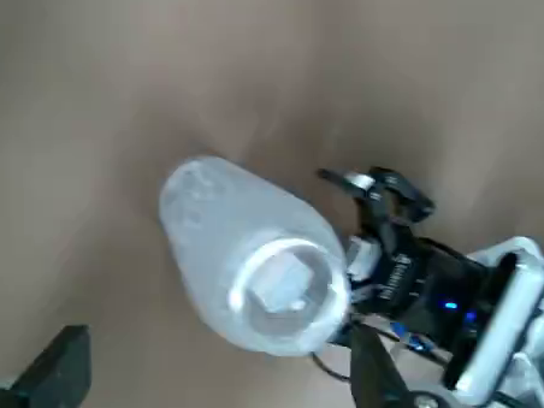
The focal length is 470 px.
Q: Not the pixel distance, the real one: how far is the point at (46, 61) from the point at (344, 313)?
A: 32.0 cm
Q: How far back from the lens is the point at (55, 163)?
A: 40.1 cm
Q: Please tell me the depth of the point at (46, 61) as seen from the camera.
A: 38.3 cm
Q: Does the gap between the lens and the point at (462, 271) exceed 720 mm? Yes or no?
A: No
